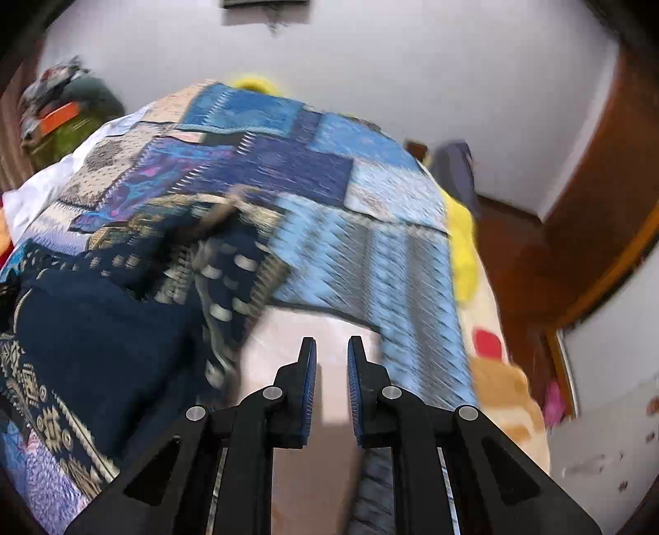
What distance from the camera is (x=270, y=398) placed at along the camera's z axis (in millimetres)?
72

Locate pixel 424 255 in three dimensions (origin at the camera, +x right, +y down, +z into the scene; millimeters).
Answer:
(93, -22, 241)

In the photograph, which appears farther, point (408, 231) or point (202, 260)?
point (408, 231)

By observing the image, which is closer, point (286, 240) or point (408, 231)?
point (286, 240)

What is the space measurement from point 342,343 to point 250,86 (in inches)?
52.36

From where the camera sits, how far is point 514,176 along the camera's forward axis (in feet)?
4.247

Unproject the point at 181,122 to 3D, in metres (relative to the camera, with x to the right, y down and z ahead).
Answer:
(-0.322, -0.333, 0.393)

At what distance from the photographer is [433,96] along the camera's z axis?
0.984m

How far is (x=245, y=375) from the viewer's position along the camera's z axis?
149 mm

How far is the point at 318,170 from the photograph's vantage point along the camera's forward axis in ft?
1.031

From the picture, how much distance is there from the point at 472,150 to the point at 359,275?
1498 mm

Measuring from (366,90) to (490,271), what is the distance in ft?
3.611

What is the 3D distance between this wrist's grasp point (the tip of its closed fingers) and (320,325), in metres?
0.038

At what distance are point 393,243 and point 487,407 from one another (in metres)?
0.175

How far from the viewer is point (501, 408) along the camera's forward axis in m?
0.145

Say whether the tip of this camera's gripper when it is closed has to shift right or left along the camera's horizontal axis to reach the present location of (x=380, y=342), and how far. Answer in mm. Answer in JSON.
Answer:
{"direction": "right", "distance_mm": 31}

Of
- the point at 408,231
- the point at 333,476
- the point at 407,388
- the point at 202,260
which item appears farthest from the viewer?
the point at 408,231

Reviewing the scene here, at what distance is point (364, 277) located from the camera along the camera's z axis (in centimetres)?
21.1

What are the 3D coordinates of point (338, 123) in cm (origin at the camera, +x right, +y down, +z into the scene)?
(1.4, -31.0, 44.1)

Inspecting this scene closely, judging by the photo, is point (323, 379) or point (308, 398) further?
point (323, 379)

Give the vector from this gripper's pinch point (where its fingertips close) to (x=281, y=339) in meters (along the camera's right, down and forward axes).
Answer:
(-0.035, 0.005, 0.034)

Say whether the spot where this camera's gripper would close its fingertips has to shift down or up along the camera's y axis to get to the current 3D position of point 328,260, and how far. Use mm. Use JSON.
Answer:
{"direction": "up", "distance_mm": 50}

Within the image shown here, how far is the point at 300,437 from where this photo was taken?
62 mm

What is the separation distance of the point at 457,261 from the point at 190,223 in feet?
0.848

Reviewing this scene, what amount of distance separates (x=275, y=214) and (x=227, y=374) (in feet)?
0.495

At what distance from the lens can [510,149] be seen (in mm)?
1141

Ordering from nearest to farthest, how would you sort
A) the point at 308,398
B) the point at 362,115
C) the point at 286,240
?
the point at 308,398
the point at 286,240
the point at 362,115
